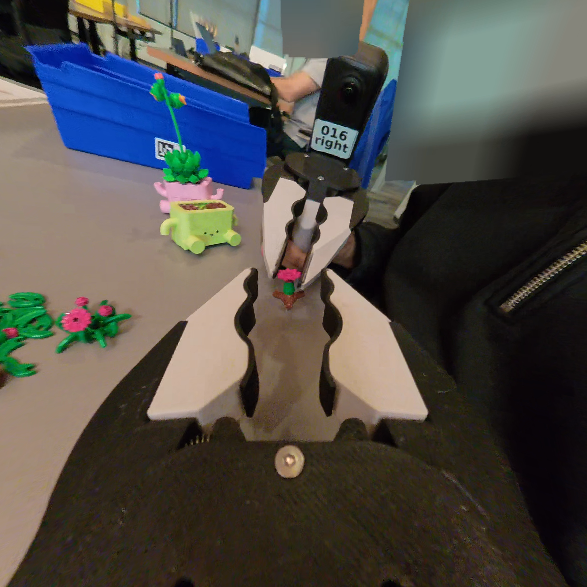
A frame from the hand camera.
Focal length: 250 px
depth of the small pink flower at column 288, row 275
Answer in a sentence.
In camera coordinates, the small pink flower at column 288, row 275 has a depth of 15.3 cm.
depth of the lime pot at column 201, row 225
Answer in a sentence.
In camera coordinates, the lime pot at column 201, row 225 has a depth of 26.4 cm.
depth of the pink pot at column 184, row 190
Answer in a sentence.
In camera coordinates, the pink pot at column 184, row 190 has a depth of 28.0 cm.
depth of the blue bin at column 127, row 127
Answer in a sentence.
In camera coordinates, the blue bin at column 127, row 127 has a depth of 34.5 cm.
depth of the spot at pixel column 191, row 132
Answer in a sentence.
In camera coordinates, the spot at pixel column 191, row 132 has a depth of 36.5 cm.
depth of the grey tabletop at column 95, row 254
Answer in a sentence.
In camera coordinates, the grey tabletop at column 95, row 254 has a depth of 22.9 cm.
